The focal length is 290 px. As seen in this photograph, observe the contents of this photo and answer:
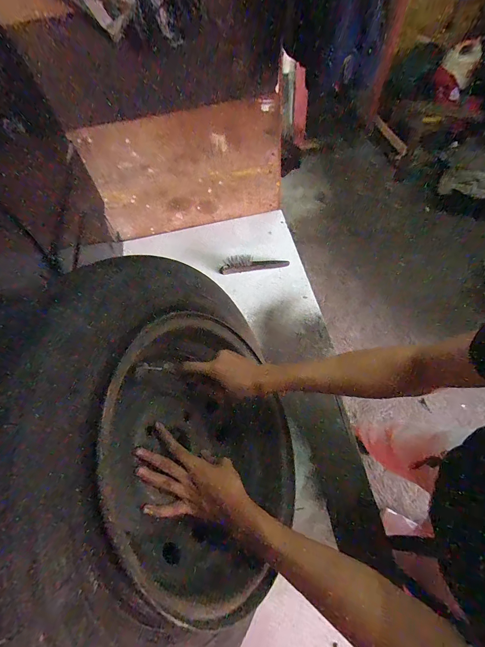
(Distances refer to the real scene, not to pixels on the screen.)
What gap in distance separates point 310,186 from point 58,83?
0.794 m

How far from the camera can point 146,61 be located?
0.599 metres

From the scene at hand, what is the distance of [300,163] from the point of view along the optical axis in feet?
3.305

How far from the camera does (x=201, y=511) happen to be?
0.412 metres

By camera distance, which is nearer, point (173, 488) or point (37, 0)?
point (173, 488)

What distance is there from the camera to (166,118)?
2.346 feet

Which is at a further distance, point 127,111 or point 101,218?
point 101,218

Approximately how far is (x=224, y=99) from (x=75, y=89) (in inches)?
12.78

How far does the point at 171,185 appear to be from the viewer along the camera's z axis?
86.6 centimetres

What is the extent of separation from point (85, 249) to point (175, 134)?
1.449 feet

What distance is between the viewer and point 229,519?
40.4cm

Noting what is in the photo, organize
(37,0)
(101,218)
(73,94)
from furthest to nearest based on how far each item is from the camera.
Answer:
(101,218) → (73,94) → (37,0)

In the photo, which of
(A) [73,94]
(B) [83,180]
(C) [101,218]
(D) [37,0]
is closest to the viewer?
(D) [37,0]

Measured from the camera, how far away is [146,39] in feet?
1.844

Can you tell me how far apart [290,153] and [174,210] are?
1.341 ft

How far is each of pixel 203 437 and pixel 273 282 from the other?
0.524 meters

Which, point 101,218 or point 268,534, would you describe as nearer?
point 268,534

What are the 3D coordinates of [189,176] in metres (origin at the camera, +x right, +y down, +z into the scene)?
(-0.154, -0.429, 0.851)

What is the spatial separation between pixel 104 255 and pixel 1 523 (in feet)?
2.589

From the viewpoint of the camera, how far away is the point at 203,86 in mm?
626

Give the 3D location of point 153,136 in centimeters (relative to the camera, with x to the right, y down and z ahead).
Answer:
(-22.8, -47.8, 74.7)

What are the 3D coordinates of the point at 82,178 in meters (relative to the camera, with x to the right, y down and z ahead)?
(-0.435, -0.392, 0.791)

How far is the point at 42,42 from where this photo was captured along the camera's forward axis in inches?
22.30
